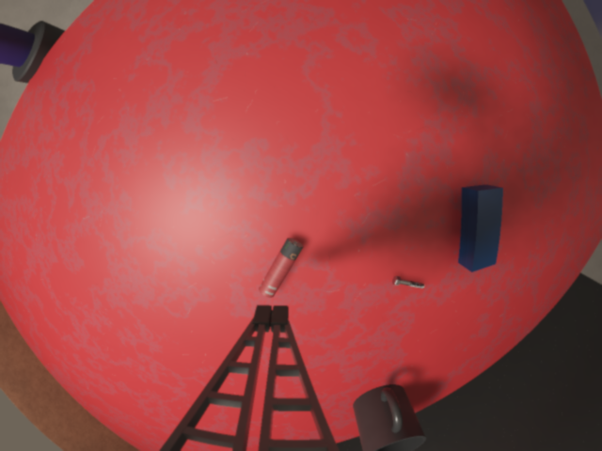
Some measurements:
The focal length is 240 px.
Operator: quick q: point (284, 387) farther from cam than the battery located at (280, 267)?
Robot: yep
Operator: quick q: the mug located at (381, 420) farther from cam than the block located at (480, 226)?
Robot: yep
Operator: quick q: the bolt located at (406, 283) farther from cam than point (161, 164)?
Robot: yep
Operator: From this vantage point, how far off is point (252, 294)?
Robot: Around 19.8 centimetres.
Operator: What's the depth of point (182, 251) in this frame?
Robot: 18.5 centimetres.
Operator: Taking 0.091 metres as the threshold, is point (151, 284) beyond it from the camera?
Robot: yep
